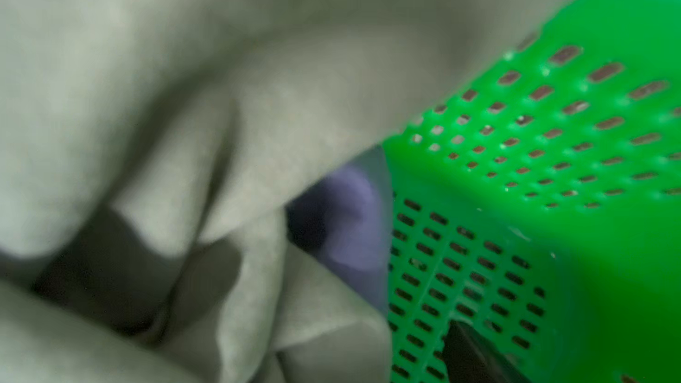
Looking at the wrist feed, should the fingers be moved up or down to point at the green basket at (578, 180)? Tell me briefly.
Needs to go up.

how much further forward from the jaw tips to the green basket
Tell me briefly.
The green basket: 0.017 meters.

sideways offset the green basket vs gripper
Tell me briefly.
Approximately 0.079 meters right.

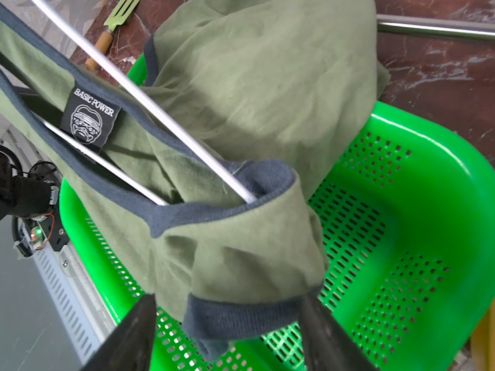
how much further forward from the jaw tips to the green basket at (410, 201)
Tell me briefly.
The green basket: 0.106 meters.

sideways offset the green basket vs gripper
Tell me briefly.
Approximately 0.150 meters right.

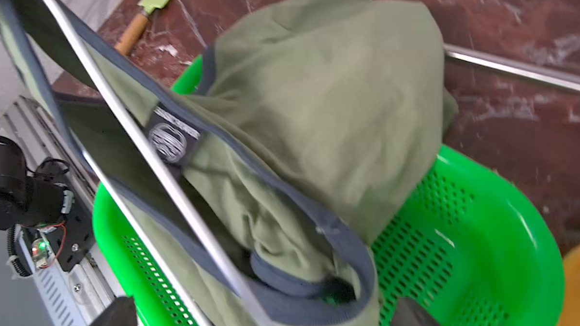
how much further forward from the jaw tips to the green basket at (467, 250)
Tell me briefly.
The green basket: 0.151 meters.

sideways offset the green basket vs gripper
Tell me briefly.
Approximately 0.180 meters right.

